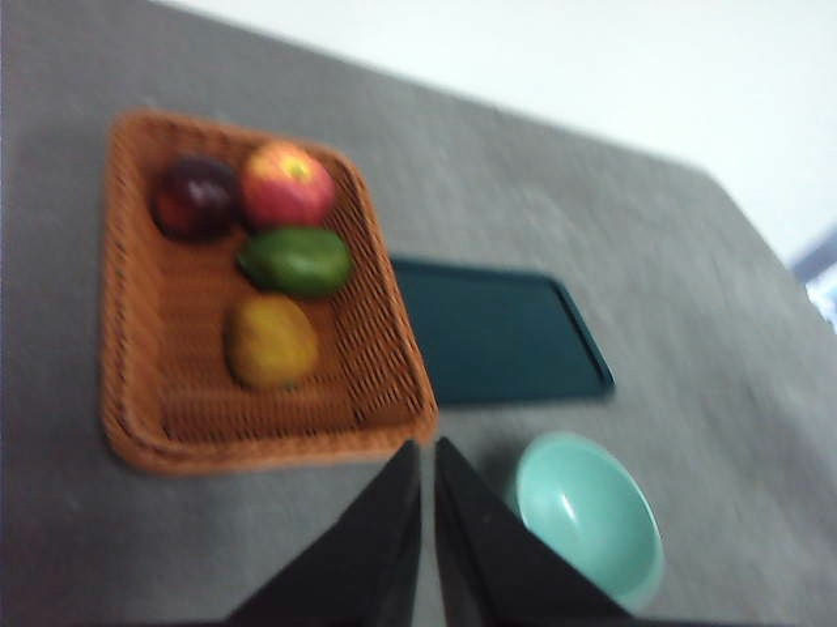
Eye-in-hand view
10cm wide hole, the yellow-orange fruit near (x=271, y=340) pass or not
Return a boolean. True
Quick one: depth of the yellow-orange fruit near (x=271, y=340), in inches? ~15in.
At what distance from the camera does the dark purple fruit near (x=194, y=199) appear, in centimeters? ~41cm.
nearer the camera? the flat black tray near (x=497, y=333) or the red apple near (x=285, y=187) The red apple.
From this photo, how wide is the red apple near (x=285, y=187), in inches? ~3in.
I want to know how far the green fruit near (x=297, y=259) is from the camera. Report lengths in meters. ~0.43m.
